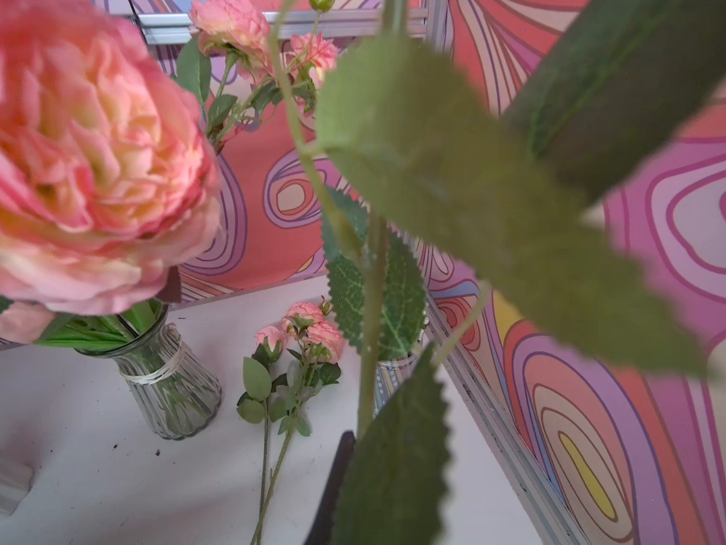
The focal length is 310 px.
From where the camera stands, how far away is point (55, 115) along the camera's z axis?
7.0 centimetres

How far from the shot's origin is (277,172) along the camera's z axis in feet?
1.925

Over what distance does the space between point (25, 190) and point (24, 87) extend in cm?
2.1

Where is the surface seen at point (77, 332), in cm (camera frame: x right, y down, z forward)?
(-28.1, 5.5, 30.2)

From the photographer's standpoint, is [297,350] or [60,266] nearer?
[60,266]

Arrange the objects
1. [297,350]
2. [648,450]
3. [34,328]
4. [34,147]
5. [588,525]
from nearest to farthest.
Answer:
1. [34,147]
2. [34,328]
3. [648,450]
4. [588,525]
5. [297,350]

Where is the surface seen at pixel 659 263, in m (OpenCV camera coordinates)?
(0.252, -0.007, 0.256)

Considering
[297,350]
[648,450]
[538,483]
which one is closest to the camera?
[648,450]

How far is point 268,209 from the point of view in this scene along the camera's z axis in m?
0.625

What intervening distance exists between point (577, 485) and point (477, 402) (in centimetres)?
16.1

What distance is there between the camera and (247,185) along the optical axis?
587 millimetres

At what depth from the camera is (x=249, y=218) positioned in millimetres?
623

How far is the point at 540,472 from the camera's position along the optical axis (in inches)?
18.31

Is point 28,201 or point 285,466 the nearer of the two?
point 28,201

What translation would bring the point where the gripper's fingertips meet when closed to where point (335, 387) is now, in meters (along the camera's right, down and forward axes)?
(-0.049, 0.133, 0.428)

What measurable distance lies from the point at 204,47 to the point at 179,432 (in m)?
0.458

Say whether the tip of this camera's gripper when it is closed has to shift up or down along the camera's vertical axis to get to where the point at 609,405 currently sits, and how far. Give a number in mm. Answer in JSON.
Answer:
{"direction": "down", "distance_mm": 86}

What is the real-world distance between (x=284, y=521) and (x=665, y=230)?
1.646 feet

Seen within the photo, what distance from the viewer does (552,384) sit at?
16.04 inches

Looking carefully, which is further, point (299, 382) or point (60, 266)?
point (299, 382)

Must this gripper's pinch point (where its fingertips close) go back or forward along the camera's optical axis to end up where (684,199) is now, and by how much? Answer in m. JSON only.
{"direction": "forward", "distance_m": 0.135}

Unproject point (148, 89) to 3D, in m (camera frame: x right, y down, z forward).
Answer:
(-0.056, -0.044, 0.080)

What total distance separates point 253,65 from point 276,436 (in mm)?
454

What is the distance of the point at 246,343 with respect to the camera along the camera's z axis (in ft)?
1.933

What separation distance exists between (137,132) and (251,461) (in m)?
0.475

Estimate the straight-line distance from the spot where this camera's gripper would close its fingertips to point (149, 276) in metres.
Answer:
0.084

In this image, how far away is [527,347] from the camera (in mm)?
439
